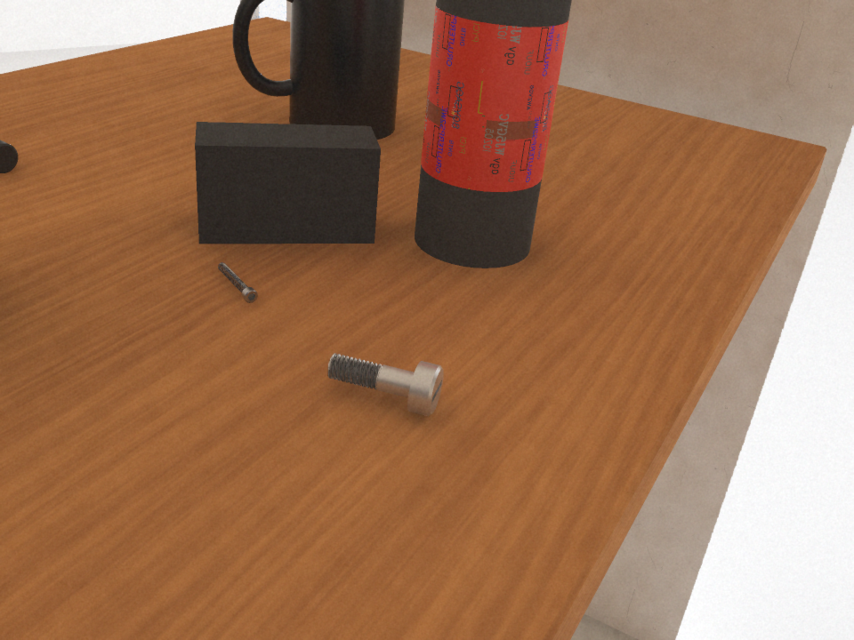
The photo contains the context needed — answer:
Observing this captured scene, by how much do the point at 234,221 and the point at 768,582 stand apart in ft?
3.06

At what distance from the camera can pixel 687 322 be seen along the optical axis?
0.40 metres

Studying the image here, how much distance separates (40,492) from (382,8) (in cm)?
36.9

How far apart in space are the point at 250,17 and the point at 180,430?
0.33m

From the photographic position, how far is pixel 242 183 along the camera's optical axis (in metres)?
0.41

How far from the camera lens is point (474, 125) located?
396 mm

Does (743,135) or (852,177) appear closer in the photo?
(743,135)

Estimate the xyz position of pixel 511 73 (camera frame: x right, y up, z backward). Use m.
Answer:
(0.036, 0.107, -0.383)

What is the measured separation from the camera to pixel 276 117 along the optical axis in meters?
0.60

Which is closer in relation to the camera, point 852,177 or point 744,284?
point 744,284

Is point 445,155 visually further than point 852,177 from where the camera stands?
No

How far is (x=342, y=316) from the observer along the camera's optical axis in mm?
380

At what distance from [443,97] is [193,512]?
0.22 m

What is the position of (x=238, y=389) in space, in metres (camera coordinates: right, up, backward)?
(-0.069, -0.026, -0.327)

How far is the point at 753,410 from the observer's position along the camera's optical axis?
2.694 feet

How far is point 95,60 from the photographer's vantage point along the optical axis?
67.4cm

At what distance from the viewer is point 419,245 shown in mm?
444

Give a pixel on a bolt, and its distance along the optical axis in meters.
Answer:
(392, 380), 0.319 meters
